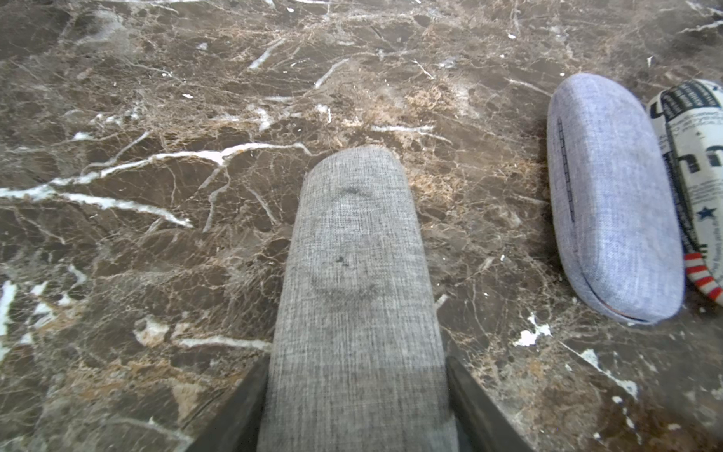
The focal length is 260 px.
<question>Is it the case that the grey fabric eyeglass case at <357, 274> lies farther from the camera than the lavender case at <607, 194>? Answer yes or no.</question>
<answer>No.</answer>
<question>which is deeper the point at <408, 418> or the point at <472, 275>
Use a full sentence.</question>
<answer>For the point at <408, 418> versus the point at <472, 275>, the deeper object is the point at <472, 275>.</answer>
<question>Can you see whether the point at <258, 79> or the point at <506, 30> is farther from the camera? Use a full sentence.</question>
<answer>Of the point at <258, 79> and the point at <506, 30>, the one with the larger depth is the point at <506, 30>.</answer>
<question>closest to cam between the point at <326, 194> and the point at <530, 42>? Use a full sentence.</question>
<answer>Between the point at <326, 194> and the point at <530, 42>, the lens is nearest to the point at <326, 194>.</answer>
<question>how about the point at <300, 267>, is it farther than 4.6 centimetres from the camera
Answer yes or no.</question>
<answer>Yes.</answer>
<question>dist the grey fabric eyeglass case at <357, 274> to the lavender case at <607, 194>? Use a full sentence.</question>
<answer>The grey fabric eyeglass case at <357, 274> and the lavender case at <607, 194> sit about 14.5 centimetres from each other.</answer>
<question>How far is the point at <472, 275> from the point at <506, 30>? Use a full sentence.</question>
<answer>Measured in 3D, the distance from the point at <472, 275> to the point at <506, 30> is 23.6 centimetres.</answer>
